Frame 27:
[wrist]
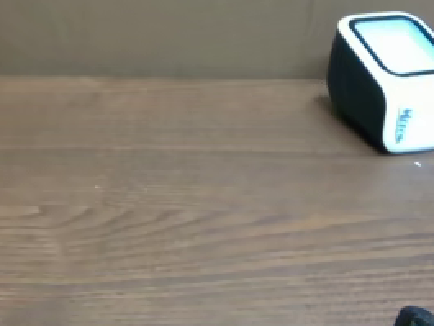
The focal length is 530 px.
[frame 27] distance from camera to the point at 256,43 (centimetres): 61.9
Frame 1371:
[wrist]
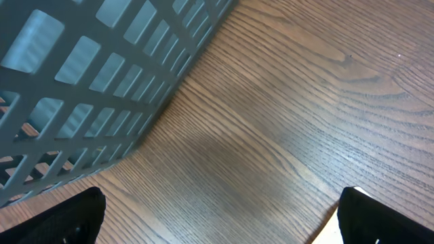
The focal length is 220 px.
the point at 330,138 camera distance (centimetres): 23.6
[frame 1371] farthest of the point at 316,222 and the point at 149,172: point at 149,172
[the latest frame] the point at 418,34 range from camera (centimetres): 22.7
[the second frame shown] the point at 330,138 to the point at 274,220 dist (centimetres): 10.8
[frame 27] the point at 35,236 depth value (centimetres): 36.1
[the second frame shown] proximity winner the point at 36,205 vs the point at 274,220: point at 274,220
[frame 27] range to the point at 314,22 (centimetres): 61.2
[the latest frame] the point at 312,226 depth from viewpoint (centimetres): 23.3
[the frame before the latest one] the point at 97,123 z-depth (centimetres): 50.9
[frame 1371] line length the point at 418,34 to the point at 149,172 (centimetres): 33.6
